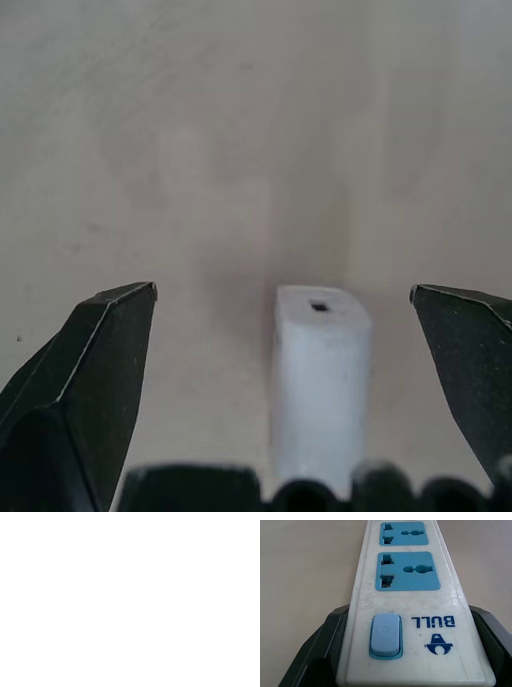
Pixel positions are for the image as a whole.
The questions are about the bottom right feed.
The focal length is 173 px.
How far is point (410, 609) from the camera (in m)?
0.08
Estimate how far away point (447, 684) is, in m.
0.06
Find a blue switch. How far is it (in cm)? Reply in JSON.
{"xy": [386, 636], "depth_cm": 6.5}
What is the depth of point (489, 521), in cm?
17.8
